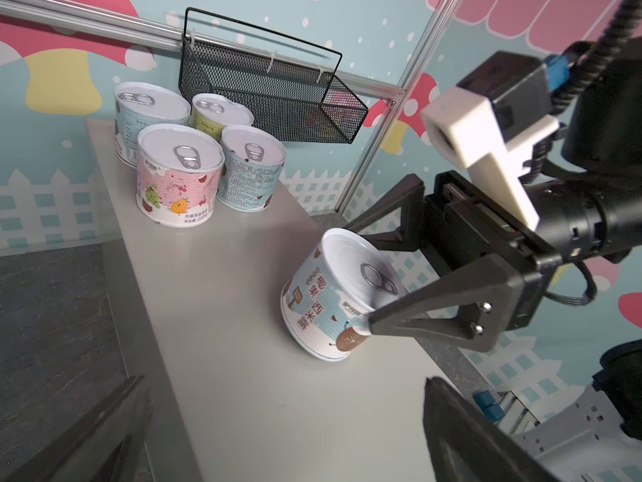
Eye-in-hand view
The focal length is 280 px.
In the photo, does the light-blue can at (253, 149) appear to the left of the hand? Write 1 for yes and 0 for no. 1
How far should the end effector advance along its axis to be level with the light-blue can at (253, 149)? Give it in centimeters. ~24.5 centimeters
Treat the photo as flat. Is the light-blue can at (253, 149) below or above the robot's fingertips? above
